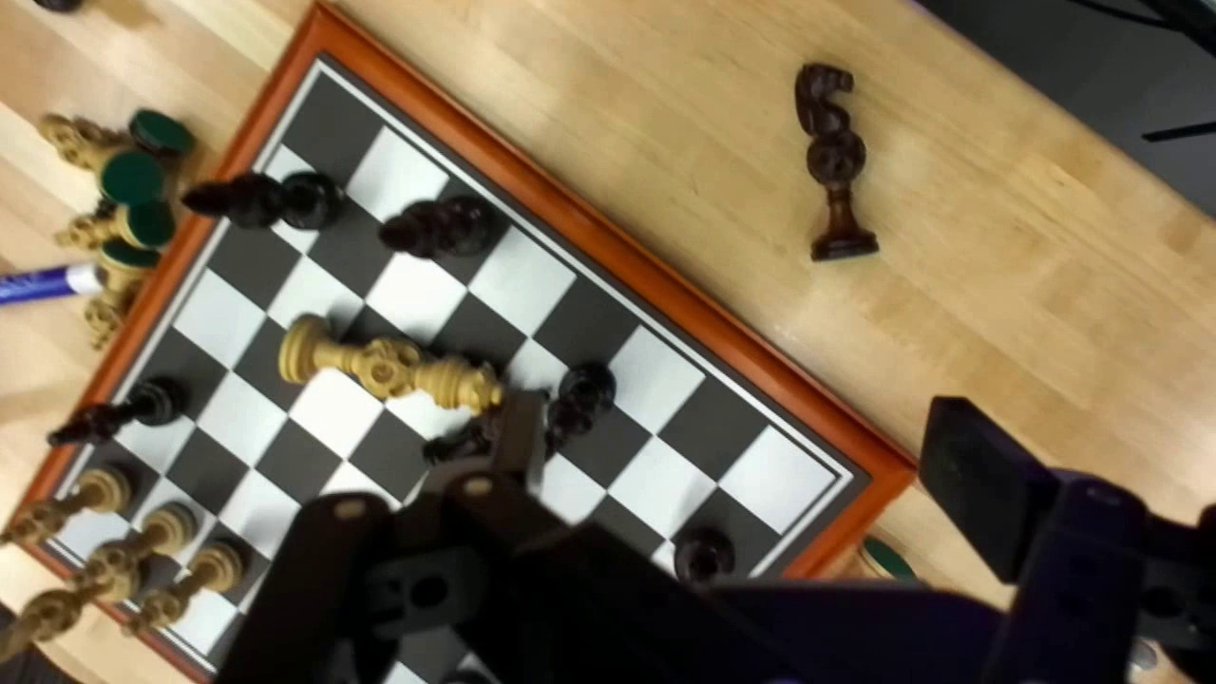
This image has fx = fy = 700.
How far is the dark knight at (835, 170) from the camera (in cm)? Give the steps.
Real size ≈ 8.7 cm
Edge pixels: (824, 62), (845, 257)
Size in the image = √((845 - 824)² + (257 - 62)²) = 196 px
Distance from the camera = focal length × real size / size in the image = 700 × 8.7 / 196 = 31.1 cm
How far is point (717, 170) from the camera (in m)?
0.338
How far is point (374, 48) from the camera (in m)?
0.340
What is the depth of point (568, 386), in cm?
33.0
